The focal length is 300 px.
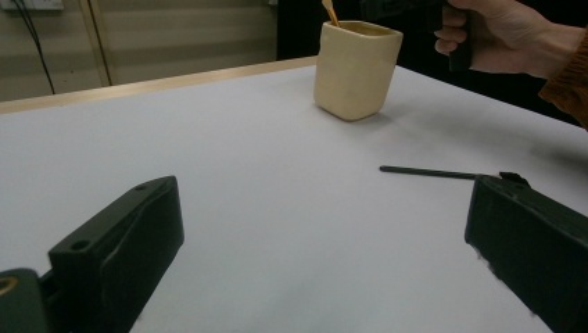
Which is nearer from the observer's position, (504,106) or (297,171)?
(297,171)

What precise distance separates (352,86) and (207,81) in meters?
0.281

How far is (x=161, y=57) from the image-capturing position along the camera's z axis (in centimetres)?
142.4

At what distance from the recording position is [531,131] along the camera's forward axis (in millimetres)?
442

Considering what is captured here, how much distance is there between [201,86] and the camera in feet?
1.477

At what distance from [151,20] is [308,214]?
4.667ft

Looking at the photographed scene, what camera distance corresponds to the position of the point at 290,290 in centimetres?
19.4

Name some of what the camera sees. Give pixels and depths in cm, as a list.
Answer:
- cup (357, 71): 35.9 cm
- black brush (433, 172): 31.8 cm

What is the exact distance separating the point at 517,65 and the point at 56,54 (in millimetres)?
1464

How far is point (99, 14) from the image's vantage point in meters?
1.185

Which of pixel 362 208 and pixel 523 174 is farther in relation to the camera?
pixel 523 174

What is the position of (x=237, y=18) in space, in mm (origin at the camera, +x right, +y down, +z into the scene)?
(-297, -782, 1584)

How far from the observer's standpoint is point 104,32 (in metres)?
1.226

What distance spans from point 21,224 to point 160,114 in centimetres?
18.7

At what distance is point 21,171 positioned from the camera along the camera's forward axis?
0.257 meters

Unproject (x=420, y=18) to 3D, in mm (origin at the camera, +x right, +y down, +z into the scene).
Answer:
(153, -178, 360)

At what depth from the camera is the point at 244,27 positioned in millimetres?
1636
